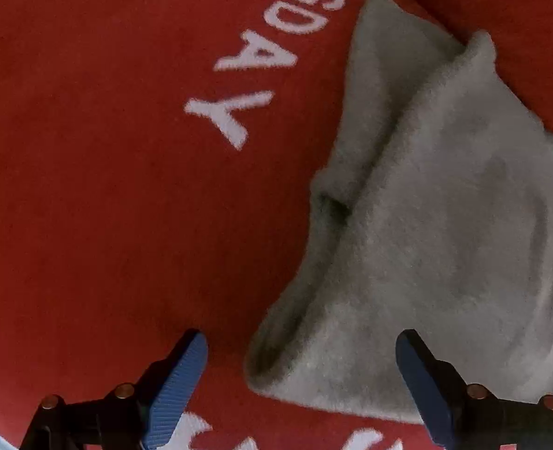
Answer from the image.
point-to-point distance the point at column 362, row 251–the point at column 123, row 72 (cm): 16.7
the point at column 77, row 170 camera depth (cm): 12.7
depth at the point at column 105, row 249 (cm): 13.0
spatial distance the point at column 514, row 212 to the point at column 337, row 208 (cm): 13.6
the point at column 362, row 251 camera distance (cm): 13.1
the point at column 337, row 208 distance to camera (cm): 15.0
